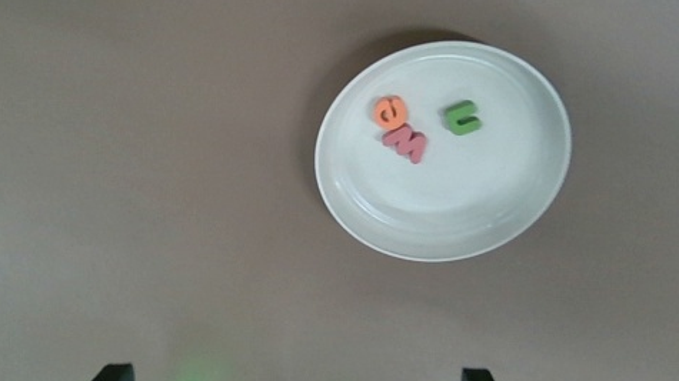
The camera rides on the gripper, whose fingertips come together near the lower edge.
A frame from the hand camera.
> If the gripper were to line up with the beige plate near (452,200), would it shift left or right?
Right
